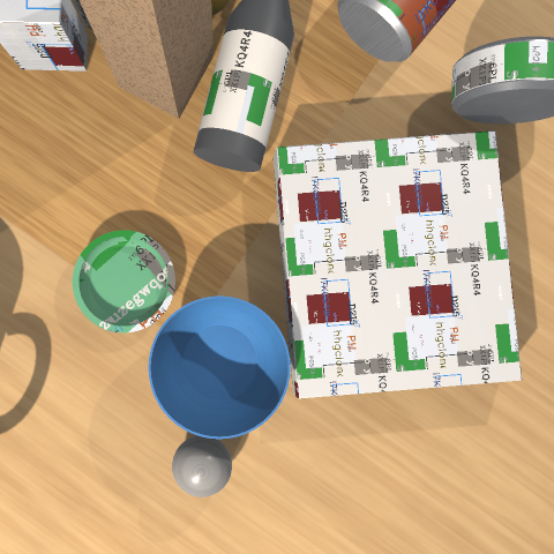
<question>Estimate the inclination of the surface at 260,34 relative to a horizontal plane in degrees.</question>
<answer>4°.</answer>
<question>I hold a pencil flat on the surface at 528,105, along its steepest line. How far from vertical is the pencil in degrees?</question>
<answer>0°.</answer>
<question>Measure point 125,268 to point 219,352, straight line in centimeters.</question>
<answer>10 centimetres.</answer>
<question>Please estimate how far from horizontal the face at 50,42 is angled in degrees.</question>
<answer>90°.</answer>
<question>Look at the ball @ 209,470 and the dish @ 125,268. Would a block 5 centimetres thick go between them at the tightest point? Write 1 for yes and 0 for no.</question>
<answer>1</answer>
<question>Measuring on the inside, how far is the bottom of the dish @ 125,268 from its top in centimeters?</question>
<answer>1 centimetre.</answer>
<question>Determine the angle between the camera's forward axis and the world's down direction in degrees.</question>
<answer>6°.</answer>
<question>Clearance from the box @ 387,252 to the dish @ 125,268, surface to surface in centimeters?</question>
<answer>8 centimetres.</answer>
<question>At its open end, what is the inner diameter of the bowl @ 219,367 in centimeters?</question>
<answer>9 centimetres.</answer>
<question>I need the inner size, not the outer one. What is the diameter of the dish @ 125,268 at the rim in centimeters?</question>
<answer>7 centimetres.</answer>
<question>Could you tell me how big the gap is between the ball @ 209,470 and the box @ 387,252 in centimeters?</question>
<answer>6 centimetres.</answer>
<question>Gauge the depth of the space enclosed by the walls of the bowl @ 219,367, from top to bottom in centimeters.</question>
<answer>4 centimetres.</answer>
